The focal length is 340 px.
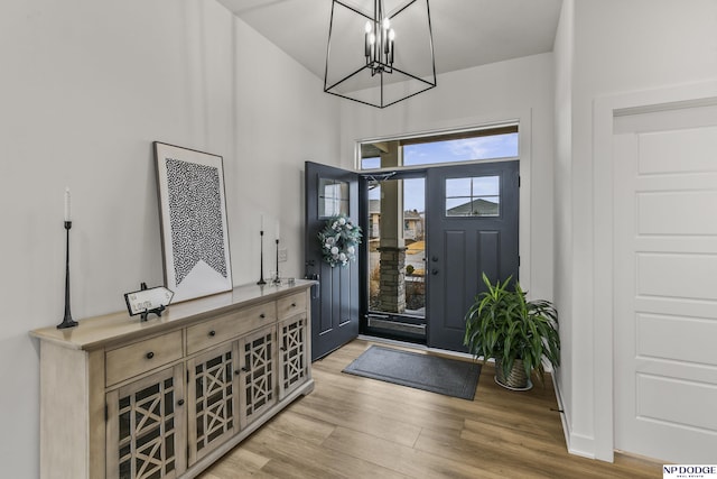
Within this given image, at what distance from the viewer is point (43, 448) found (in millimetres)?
1646

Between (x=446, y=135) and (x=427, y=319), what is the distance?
2.18 metres

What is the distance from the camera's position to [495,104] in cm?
367

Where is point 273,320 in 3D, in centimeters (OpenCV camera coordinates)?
(-64, 61, 257)

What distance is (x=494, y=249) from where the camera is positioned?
12.1 ft

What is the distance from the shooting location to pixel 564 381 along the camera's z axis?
2.63 m

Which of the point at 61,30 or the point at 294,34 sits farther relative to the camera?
the point at 294,34

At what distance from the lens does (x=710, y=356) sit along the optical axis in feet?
6.46

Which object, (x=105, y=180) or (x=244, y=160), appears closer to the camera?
(x=105, y=180)

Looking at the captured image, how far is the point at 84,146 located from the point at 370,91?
129 inches

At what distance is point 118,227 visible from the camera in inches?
80.0

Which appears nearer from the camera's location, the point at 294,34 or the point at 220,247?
the point at 220,247

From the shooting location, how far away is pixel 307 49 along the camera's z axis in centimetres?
341

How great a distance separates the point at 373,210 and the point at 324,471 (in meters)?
3.21

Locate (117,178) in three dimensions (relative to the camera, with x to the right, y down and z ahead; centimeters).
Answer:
(-143, -36, 203)

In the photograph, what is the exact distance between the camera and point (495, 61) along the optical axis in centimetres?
363

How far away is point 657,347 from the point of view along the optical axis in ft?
6.86

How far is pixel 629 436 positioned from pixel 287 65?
4096 millimetres

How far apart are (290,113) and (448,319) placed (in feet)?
9.32

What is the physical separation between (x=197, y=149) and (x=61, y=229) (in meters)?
1.03

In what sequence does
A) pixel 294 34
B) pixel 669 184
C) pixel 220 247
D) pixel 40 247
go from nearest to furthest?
pixel 40 247
pixel 669 184
pixel 220 247
pixel 294 34

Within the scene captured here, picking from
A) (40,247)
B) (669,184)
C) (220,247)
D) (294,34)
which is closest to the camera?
(40,247)

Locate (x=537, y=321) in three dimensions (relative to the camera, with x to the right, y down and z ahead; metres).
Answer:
(1.55, 0.71, 2.95)
